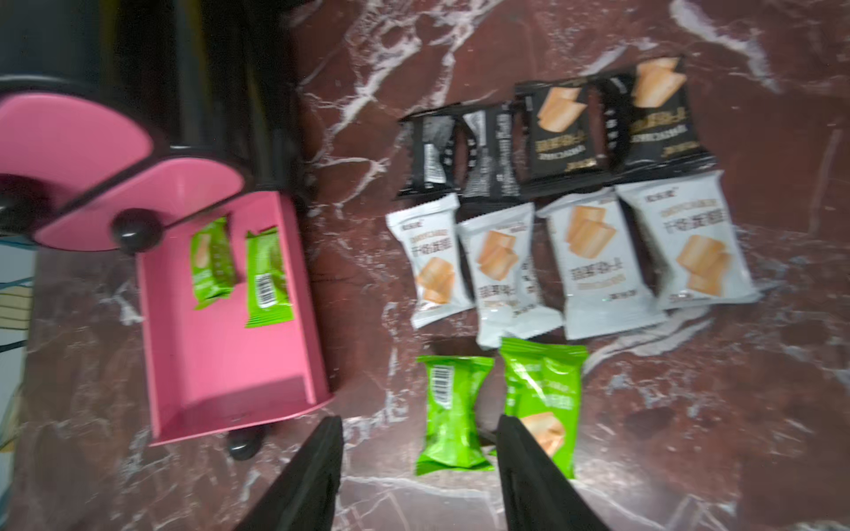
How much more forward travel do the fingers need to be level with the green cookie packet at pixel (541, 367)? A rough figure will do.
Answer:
8 centimetres
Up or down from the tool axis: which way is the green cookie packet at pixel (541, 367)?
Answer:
down
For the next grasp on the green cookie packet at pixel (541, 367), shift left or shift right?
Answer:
right
